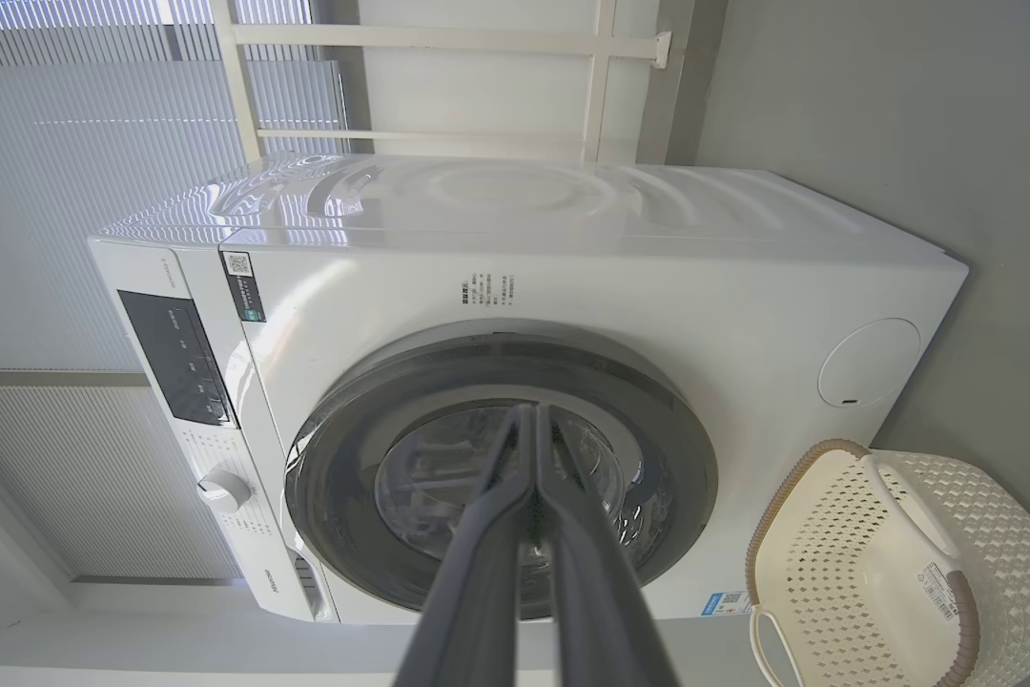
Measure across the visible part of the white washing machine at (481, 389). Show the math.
Actual size ≈ 70.2 cm
Opposite edges: (155, 389), (900, 389)
Size in pixels = 900 - 155 = 745 px
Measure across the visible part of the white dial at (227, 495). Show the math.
Actual size ≈ 4.6 cm
Opposite edges: (206, 474), (239, 507)
Size in pixels = √((239 - 206)² + (507 - 474)²) = 47 px
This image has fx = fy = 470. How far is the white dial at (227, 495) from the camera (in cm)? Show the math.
Depth = focal length × actual size / size in pixels = 470 × 4.6 / 47 = 46.0 cm
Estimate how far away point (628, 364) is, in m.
0.368
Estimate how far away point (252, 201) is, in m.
0.434
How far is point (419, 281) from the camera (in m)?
0.357
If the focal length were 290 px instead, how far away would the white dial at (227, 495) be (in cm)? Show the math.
Depth = focal length × actual size / size in pixels = 290 × 4.6 / 47 = 28.4 cm
